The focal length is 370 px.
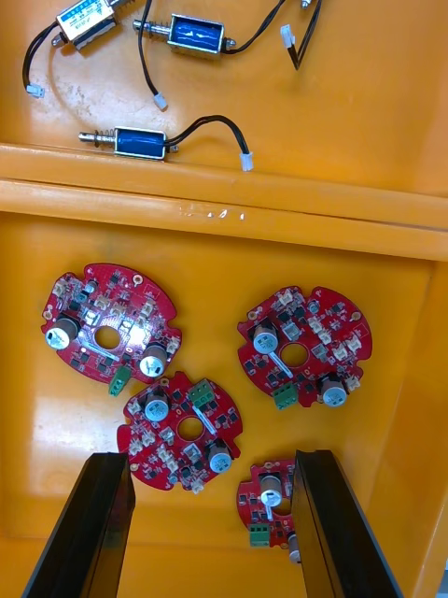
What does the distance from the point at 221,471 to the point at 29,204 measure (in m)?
0.215

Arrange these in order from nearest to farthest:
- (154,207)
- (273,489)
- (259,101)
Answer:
(154,207) < (259,101) < (273,489)

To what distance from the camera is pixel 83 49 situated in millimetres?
212

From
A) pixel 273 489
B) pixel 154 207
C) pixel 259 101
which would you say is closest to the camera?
pixel 154 207

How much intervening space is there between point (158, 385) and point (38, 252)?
0.398 feet

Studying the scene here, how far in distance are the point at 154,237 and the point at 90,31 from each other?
0.120 meters

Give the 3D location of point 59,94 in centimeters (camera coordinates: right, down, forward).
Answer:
(-9.4, -11.7, 21.8)

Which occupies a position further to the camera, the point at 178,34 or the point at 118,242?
the point at 118,242

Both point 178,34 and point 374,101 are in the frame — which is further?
point 374,101

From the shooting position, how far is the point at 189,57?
216mm

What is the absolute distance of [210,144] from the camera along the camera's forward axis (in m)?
0.228

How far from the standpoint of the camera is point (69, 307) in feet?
0.786

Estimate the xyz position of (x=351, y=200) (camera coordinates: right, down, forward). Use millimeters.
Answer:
(66, -43, 177)

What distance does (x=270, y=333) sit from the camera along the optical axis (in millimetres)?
236

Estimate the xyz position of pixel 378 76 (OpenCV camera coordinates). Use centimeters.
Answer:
(10.0, -13.1, 22.2)

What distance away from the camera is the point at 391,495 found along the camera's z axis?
0.913 feet

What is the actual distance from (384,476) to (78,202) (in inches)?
11.75

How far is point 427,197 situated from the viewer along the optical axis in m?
0.178

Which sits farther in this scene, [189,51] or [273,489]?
[273,489]

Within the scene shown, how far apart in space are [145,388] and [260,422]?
9.2 cm

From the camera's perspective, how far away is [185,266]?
24.6 cm

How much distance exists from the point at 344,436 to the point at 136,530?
18.8cm

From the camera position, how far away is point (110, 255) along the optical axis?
0.242 metres
